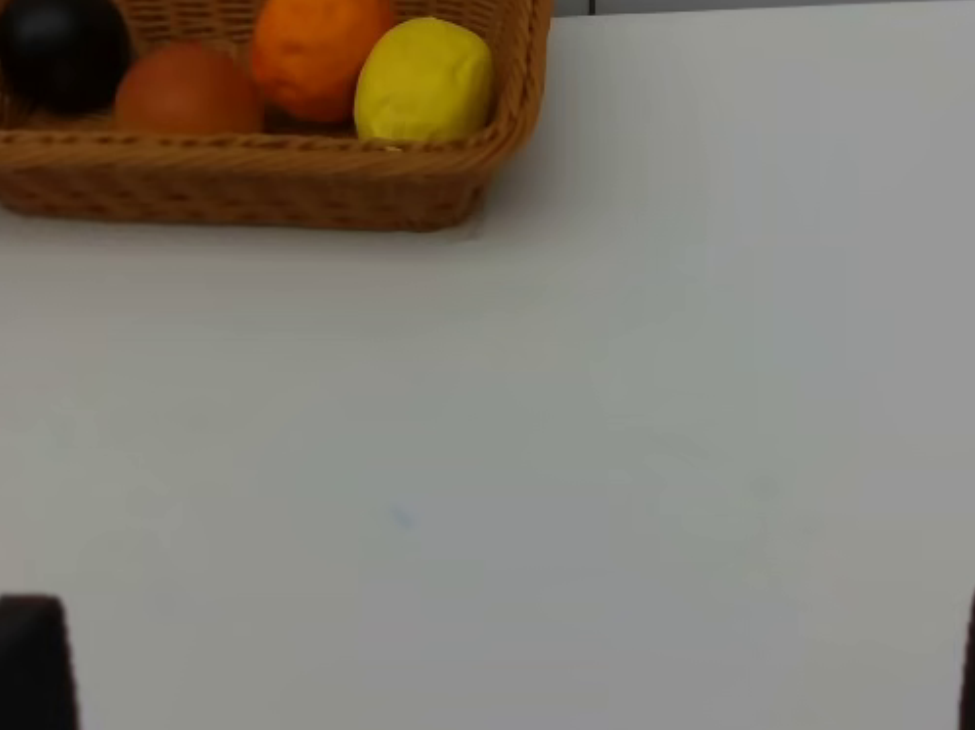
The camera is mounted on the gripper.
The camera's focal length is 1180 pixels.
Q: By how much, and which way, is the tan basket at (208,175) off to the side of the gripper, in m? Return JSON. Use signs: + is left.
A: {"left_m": 0.119}
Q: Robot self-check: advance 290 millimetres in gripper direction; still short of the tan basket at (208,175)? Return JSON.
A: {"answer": true}
